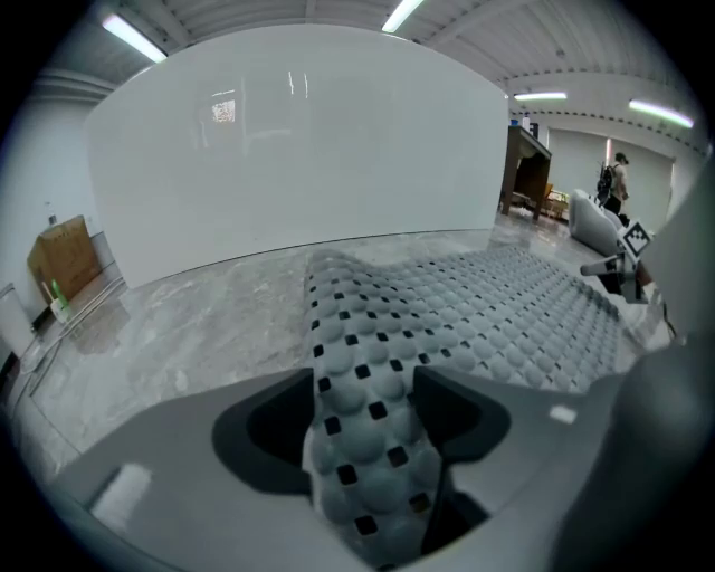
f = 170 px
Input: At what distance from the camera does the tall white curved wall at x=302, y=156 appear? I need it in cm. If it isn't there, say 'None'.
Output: ~30.1 centimeters.
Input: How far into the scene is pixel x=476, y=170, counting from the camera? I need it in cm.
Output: ~42.8 centimeters.
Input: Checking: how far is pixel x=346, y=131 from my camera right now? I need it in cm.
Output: ~29.5 centimeters.
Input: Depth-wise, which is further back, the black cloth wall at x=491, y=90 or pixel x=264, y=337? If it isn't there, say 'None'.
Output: None
